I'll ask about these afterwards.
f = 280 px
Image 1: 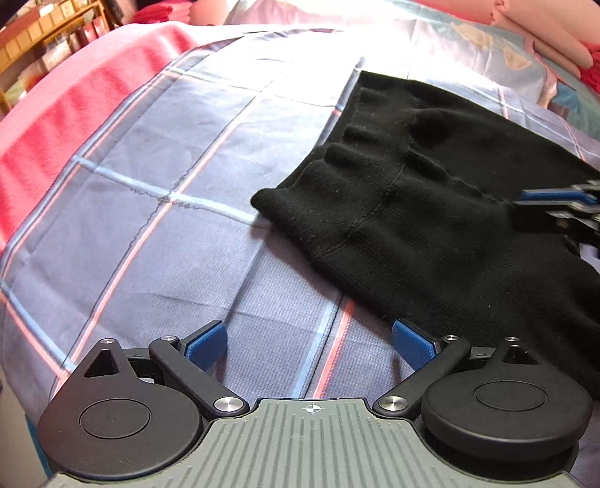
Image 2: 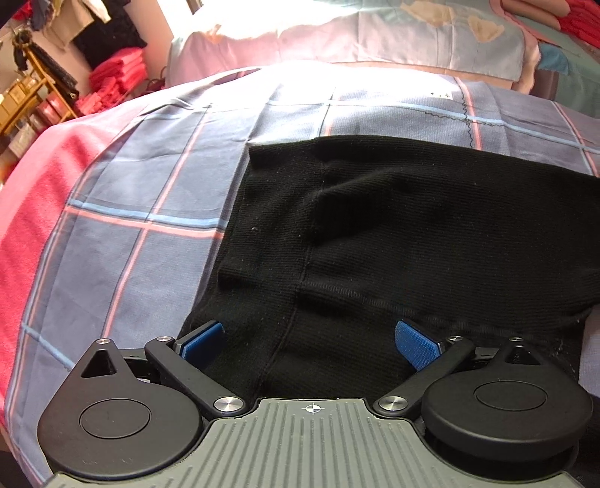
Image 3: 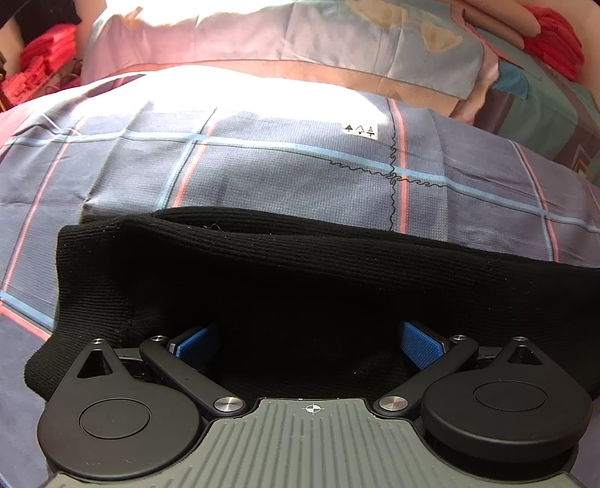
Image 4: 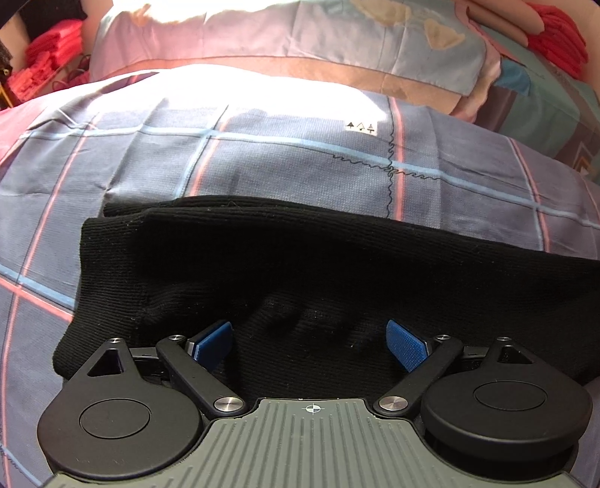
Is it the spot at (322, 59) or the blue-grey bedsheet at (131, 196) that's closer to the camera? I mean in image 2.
The blue-grey bedsheet at (131, 196)
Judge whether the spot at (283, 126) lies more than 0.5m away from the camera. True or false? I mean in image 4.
False
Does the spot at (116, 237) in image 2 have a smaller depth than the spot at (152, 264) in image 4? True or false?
False
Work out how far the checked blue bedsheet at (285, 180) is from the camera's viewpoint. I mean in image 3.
~0.182m
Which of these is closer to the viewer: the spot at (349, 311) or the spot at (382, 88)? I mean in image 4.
The spot at (349, 311)
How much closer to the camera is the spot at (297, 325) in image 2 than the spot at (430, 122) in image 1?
0.081m
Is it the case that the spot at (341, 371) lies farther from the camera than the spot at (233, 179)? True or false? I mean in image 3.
False
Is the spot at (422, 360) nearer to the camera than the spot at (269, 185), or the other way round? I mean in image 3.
The spot at (422, 360)
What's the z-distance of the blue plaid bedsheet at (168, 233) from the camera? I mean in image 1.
~0.197m
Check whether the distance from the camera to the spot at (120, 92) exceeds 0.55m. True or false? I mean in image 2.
True
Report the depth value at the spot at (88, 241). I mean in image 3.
~0.123m
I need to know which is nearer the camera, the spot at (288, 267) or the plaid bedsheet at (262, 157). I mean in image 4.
The spot at (288, 267)
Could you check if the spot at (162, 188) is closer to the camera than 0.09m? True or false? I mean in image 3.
False
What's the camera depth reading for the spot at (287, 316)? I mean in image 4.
~0.159m
